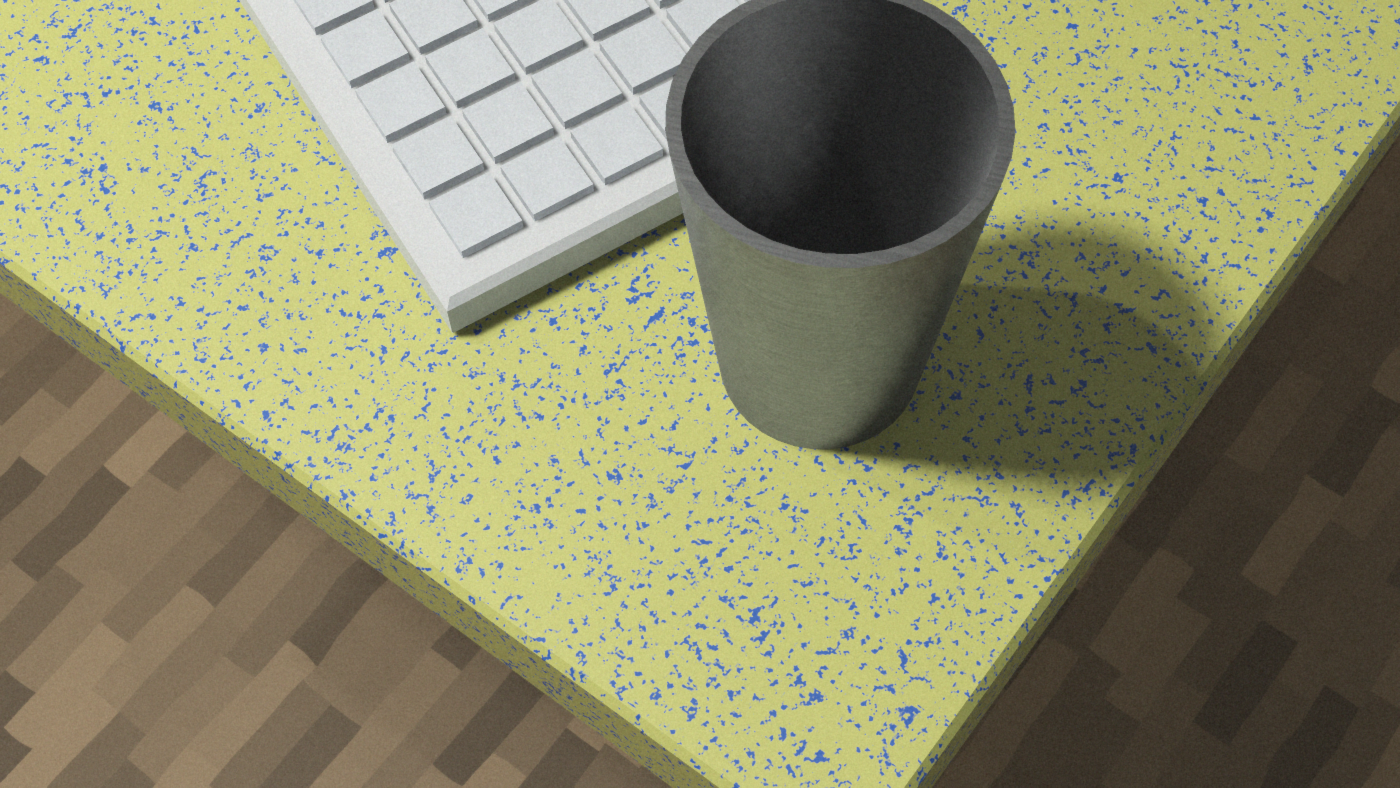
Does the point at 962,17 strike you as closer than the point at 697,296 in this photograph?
No

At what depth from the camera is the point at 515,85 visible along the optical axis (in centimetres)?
47.9

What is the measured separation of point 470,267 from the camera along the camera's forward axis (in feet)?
1.51

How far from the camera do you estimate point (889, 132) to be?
0.42 metres

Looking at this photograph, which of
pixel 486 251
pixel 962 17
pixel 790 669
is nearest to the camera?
pixel 790 669

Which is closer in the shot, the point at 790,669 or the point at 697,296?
the point at 790,669

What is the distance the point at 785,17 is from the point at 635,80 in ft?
0.29

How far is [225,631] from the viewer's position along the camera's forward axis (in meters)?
1.16

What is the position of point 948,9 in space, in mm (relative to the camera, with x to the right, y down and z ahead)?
(64, -98, 510)

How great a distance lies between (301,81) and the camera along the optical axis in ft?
1.60

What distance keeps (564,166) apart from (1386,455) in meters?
0.86

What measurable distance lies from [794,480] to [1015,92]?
12.1 centimetres

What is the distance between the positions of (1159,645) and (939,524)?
2.435 feet

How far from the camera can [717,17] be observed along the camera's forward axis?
0.49m

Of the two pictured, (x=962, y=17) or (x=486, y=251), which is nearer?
(x=486, y=251)

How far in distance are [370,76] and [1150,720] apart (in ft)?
2.52

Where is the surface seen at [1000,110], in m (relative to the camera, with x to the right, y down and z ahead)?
(0.057, -0.054, 0.379)

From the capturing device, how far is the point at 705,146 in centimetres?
40.4

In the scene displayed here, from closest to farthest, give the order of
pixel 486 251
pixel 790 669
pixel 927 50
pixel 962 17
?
pixel 927 50, pixel 790 669, pixel 486 251, pixel 962 17

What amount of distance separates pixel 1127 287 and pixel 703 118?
127 millimetres

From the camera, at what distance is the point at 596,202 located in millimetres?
467

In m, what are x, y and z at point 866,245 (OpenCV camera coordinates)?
(0.038, -0.034, 0.455)

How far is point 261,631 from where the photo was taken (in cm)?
115.6
